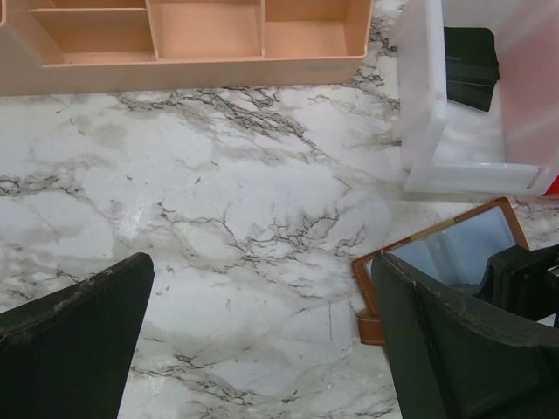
1. Distance of the point at x=410, y=112 from camera < 20 cm?
Nope
2. Could you estimate how far the point at x=434, y=163 is from the camera, in cm?
28.6 cm
3. Measure how far the point at x=410, y=112 and the point at x=132, y=219 are from each other. (Unit: cm)
24.1 cm
4. How far from the point at x=449, y=228 is the point at x=204, y=287, in cm?
21.4 cm
5. Tell me the distance between the point at x=434, y=163 and the point at x=388, y=57. (Unit: cm)
12.4 cm
